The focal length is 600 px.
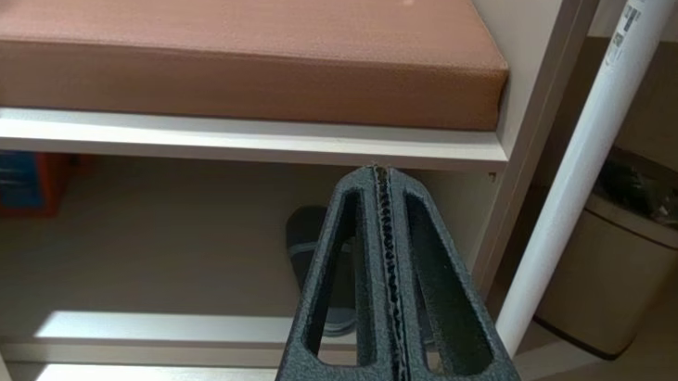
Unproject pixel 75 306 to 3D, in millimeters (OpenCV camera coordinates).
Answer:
(-404, 177, 894)

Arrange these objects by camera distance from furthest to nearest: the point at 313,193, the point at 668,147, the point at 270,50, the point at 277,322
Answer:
the point at 668,147, the point at 313,193, the point at 277,322, the point at 270,50

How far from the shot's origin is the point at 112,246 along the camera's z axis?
3.249 ft

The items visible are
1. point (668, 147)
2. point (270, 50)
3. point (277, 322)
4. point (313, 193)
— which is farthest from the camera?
point (668, 147)

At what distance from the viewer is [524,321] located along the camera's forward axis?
0.738 m

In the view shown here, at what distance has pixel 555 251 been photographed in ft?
2.177

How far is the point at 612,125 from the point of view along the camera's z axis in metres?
0.566

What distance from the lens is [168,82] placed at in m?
0.660

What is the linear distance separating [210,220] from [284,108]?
0.431 meters

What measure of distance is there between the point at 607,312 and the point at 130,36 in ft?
2.588

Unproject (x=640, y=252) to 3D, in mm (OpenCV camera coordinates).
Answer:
(424, 88, 848)

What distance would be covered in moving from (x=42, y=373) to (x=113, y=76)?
0.490 m

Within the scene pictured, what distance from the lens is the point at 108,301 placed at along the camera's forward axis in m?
0.906

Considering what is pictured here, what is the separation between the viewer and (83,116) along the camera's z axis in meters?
0.668

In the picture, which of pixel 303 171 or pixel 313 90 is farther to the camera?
pixel 303 171

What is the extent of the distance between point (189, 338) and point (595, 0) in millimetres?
681

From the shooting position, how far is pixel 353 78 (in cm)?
67.1

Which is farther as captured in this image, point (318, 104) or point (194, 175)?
point (194, 175)

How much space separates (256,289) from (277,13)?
44.4 cm

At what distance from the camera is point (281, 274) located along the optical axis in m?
0.983

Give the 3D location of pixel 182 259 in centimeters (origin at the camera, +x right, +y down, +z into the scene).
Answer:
(-26.2, 11.4, 98.6)

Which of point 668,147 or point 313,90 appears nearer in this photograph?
point 313,90

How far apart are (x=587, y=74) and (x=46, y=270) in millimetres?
828
